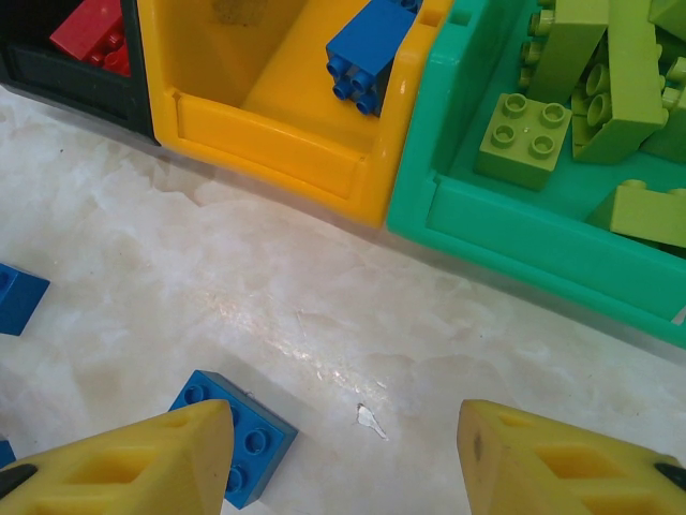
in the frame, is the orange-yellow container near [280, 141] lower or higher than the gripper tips higher
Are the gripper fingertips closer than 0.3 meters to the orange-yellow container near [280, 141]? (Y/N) Y
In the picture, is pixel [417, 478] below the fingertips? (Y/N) Y
